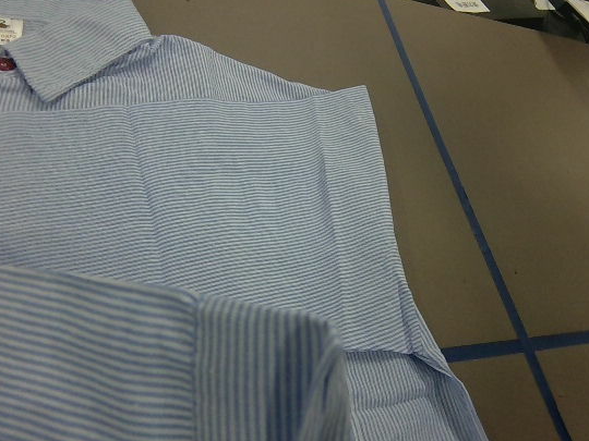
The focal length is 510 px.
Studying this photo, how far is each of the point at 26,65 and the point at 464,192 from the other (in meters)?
0.337

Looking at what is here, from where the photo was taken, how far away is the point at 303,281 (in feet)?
1.026

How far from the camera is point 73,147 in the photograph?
0.308 metres

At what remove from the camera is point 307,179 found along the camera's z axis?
0.359 m

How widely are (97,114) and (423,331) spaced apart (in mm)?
248

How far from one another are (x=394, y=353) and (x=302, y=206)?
0.112 metres

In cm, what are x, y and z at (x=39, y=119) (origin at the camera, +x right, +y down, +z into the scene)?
(-15.4, -6.1, 31.0)

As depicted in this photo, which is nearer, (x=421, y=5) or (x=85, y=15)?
(x=85, y=15)

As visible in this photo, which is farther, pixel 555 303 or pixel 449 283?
pixel 555 303

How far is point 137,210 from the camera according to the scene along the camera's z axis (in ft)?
0.981

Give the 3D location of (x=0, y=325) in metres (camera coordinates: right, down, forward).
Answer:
(-0.117, 0.042, 0.204)

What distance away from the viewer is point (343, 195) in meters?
0.358

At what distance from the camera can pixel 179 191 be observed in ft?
1.039

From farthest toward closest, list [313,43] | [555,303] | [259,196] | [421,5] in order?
1. [421,5]
2. [313,43]
3. [555,303]
4. [259,196]

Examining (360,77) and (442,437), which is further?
(360,77)

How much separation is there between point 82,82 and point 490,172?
339mm

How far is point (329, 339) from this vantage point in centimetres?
17.1

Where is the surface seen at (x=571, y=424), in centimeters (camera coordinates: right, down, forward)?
(18.5, 13.7, 33.5)

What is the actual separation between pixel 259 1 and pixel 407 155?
19.6 cm

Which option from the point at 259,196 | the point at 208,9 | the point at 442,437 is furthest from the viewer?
the point at 208,9

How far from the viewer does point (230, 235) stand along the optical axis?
12.30 inches

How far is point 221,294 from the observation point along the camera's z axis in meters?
0.289

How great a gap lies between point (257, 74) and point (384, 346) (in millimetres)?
235
